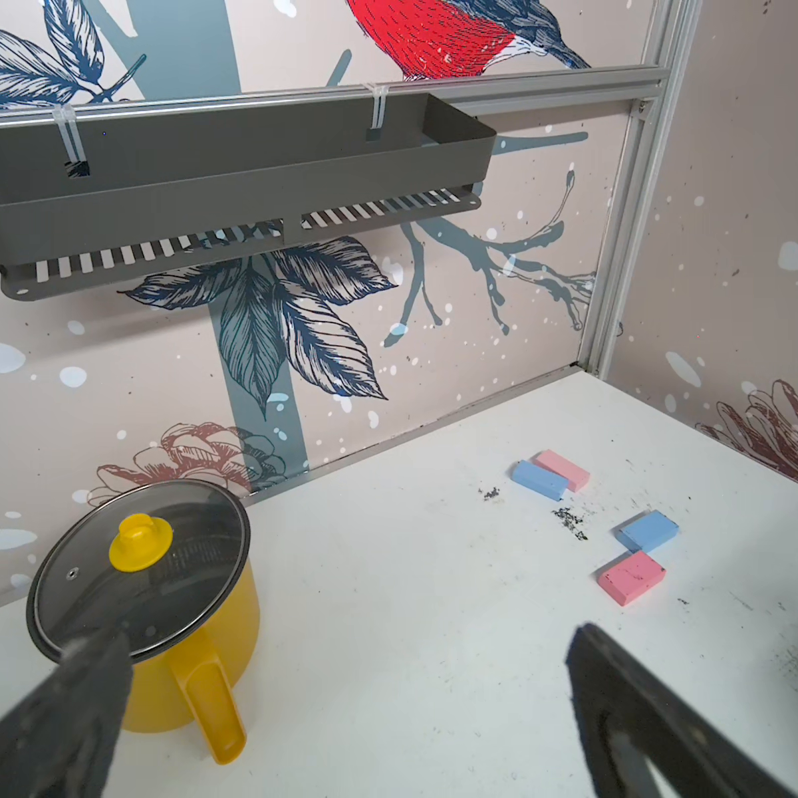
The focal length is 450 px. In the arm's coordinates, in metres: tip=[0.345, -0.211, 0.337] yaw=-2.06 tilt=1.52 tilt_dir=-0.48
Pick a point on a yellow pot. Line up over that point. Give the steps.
Yellow pot: at (146, 569)
Spot straight below the gripper: below the picture
Gap right in the picture ≈ -0.167 m
Gap up in the picture ≈ 0.180 m
Picture right, in the arm's axes = (cos(yaw), sin(yaw)) = (cos(-2.06), sin(-2.06)) = (-0.470, -0.883)
Picture up, in the arm's axes = (-sin(yaw), cos(yaw)) = (0.883, -0.470)
Move = gap right × picture right + gap up × picture up = -0.167 × (-0.470, -0.883) + 0.180 × (0.883, -0.470) = (0.237, 0.063) m
New position = tip + move = (0.345, -0.211) + (0.237, 0.063) = (0.582, -0.148) m
Length of the move = √(0.237² + 0.063²) = 0.245 m
Lined up before the move (within 0.02 m)? 0.245 ≥ 0.02, so no
